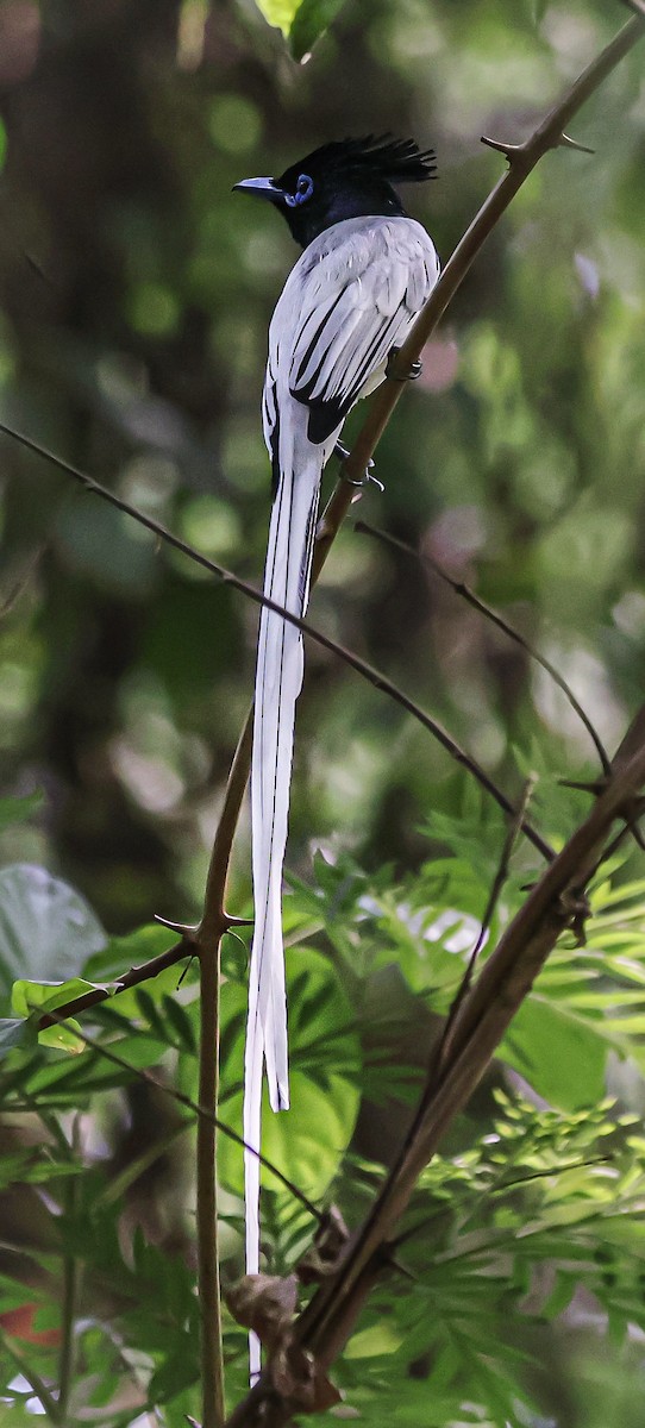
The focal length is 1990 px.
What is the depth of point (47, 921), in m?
0.834
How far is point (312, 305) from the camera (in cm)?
78.8
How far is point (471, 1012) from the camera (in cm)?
60.8
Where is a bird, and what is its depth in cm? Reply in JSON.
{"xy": [302, 434], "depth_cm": 76.2}
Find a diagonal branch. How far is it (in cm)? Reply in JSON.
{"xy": [500, 624], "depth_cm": 66.4}
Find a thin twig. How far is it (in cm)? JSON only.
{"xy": [70, 1284], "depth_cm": 71.6}
